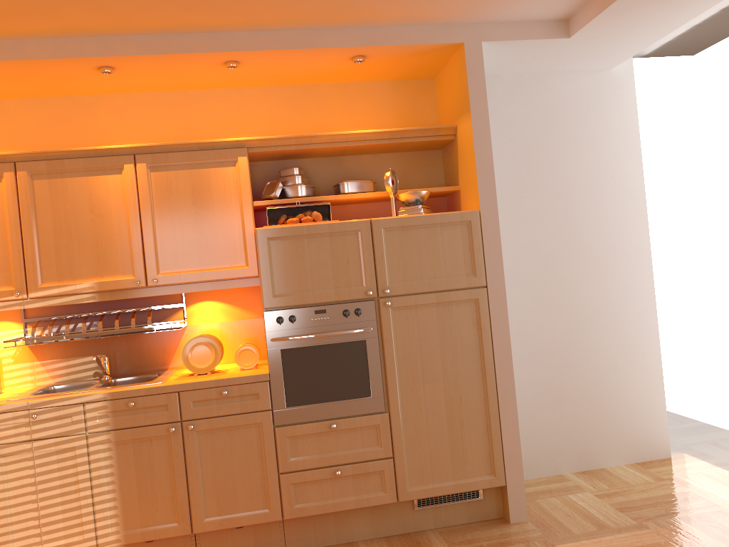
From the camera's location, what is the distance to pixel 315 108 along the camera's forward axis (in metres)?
3.87

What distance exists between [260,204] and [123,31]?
108 cm

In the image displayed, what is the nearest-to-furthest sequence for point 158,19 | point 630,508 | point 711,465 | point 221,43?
point 158,19 → point 221,43 → point 630,508 → point 711,465

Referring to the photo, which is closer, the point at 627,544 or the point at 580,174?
the point at 627,544

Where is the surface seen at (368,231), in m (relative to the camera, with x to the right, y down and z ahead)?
(0.02, -0.22, 3.30)

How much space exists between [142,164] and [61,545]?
1.95 meters

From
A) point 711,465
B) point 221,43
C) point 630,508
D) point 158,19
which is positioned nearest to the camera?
point 158,19

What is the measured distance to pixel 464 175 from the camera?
11.8 feet

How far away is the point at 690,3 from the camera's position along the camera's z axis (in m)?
3.15

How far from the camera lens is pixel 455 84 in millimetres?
3593

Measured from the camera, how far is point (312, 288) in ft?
10.7

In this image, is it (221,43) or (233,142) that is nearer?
(221,43)

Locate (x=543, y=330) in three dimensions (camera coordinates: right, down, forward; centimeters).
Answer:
(116, 37, 408)

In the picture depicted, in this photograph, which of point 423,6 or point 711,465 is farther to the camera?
point 711,465

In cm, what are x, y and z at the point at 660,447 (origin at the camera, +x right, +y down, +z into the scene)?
(196, 116, 419)

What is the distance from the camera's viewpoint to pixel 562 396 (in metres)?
4.09

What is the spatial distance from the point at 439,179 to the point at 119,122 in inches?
76.6

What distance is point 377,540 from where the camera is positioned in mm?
3350

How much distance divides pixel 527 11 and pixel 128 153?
88.5 inches

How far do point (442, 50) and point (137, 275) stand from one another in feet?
6.78

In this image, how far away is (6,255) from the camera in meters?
3.29

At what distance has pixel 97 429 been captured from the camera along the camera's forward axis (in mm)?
3078

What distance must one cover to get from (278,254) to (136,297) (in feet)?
2.75
